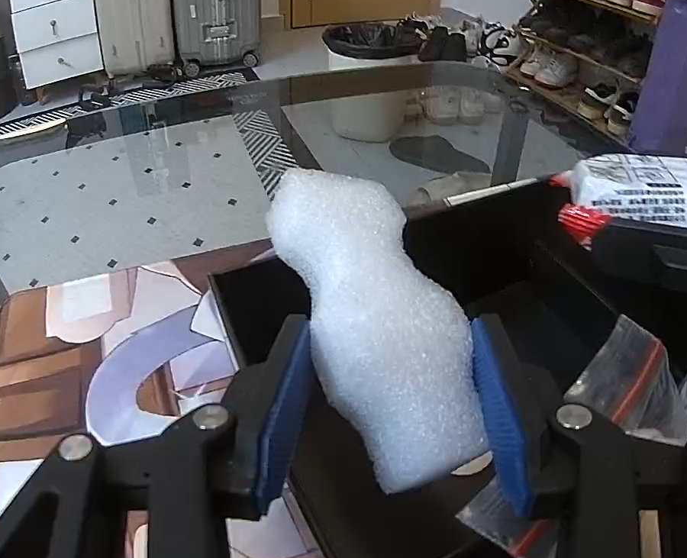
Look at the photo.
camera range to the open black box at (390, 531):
16.2 cm
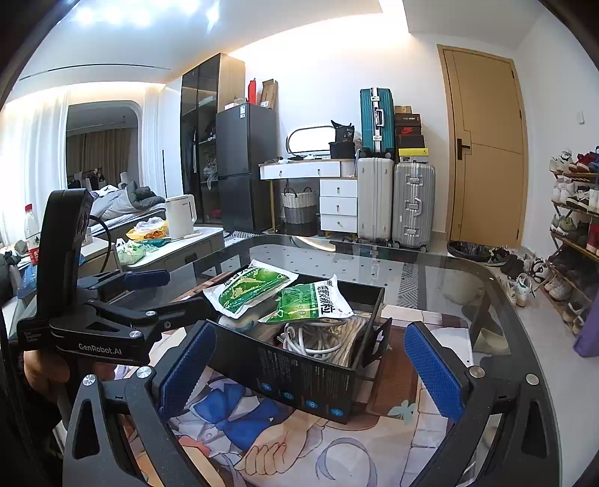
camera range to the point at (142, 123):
234.4 cm
